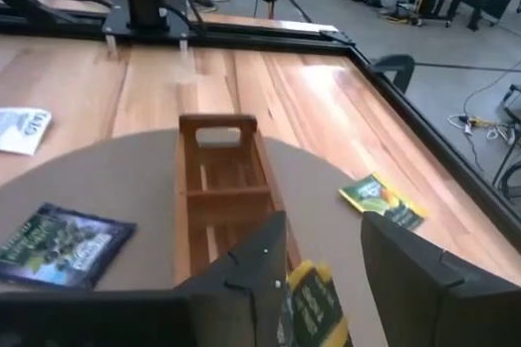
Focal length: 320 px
Measure how far the wooden tray @ (x=227, y=195) is from the gripper's fingertips. Use inches. The gap from the gripper tips to the wooden tray @ (x=227, y=195) is around 6.0 inches.
